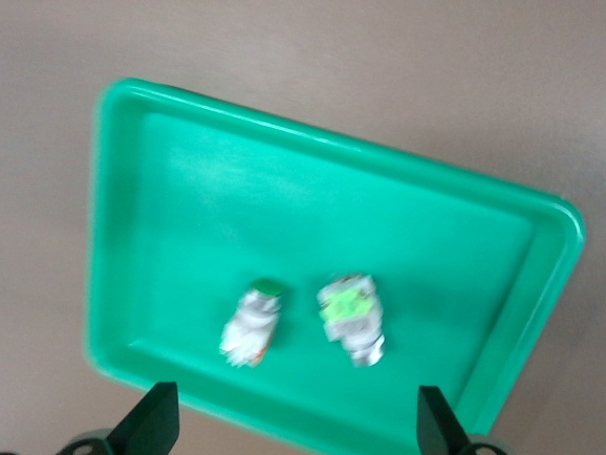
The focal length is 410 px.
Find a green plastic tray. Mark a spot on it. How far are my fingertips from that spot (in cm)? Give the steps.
Where the fingertips would meet: pixel (298, 409), depth ~ 16.4 cm
Green plastic tray: pixel (489, 252), depth ~ 28.9 cm
Forward = object depth - fingertip depth = 28.9 - 16.4 = 12.5 cm
Right of the fingertips ~ 12.8 cm
Down from the fingertips ~ -6.5 cm
Straight-line distance = sqrt(forward**2 + right**2 + down**2) = sqrt(12.5**2 + 12.8**2 + (-6.5)**2) = 19.0 cm
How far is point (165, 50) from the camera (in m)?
0.286
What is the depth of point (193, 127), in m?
0.298
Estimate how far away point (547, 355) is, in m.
0.308
